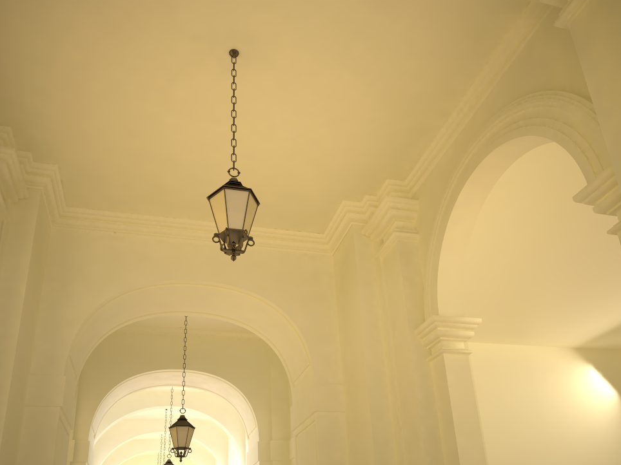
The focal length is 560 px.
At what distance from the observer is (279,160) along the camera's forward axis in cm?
801

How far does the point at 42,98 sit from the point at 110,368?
7021 mm

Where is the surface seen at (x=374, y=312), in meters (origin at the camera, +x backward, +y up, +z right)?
(-8.24, -1.18, 0.95)

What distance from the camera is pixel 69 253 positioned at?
8.50 meters

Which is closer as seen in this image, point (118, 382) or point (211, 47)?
point (211, 47)

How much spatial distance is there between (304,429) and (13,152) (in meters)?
5.68

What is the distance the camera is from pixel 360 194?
8794 mm

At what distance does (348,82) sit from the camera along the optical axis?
6.90m

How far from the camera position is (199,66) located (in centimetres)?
659

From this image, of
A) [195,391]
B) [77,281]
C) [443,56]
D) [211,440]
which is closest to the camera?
[443,56]

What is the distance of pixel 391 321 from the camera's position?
791 centimetres

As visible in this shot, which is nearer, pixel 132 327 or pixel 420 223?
pixel 420 223

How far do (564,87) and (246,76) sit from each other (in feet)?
11.0

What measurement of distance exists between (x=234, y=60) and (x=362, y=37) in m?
1.40

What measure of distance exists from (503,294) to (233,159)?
289 inches

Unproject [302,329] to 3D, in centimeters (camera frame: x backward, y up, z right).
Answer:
(-888, -154, -13)

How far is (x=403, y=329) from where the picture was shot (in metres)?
7.51

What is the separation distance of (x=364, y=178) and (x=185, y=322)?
6177 millimetres

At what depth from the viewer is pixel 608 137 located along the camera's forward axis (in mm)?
4492

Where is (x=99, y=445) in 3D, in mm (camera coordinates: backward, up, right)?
(-19277, -7567, -7564)

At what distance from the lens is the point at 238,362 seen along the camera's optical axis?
12.9m

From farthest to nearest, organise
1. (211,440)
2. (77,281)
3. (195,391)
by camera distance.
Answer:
(211,440), (195,391), (77,281)

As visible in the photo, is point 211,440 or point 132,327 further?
point 211,440
